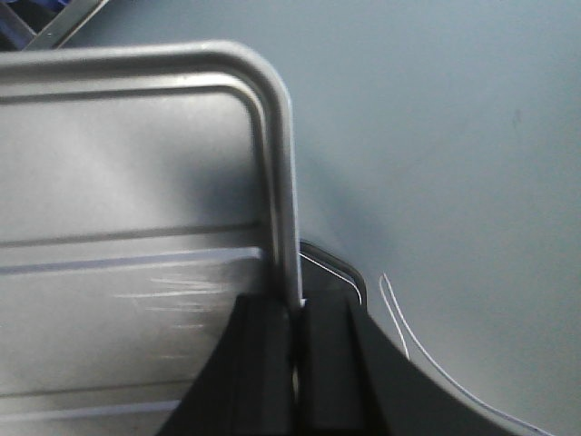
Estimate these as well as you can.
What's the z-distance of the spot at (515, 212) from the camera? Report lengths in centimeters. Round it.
Estimated at 102 cm.

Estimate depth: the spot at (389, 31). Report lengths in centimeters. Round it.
Maybe 96 cm.

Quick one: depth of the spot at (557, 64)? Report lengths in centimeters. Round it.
It's 97 cm away.

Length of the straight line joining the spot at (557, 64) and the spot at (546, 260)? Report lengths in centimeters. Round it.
Looks like 44 cm.

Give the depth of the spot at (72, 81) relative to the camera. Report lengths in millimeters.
It's 106 mm away.

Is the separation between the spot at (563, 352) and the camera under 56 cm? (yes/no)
no

